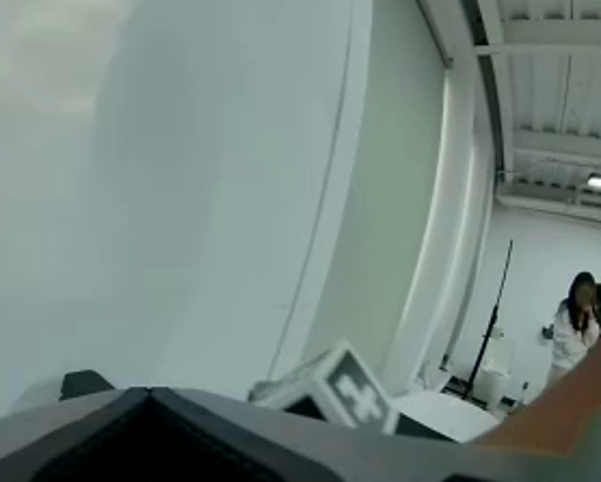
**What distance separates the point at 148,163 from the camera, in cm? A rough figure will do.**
roughly 31 centimetres

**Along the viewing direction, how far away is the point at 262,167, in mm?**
roughly 475 millimetres

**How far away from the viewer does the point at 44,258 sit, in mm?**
roughly 234 millimetres

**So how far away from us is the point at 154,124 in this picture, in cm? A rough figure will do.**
roughly 31 centimetres

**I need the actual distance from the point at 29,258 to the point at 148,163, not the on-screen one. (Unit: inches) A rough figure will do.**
roughly 6 inches

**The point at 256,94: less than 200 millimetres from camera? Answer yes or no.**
no

